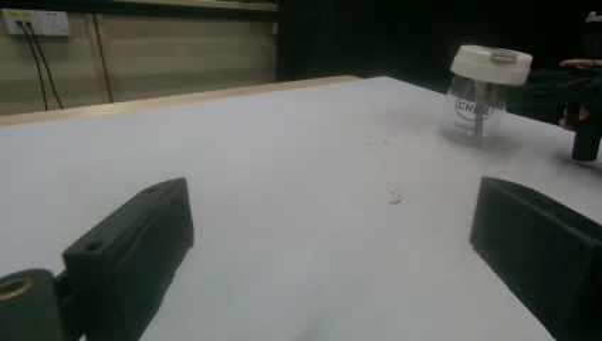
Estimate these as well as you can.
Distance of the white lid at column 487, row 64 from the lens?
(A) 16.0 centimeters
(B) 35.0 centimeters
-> (B)
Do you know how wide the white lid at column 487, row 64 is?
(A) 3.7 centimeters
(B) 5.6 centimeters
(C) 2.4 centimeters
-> (A)
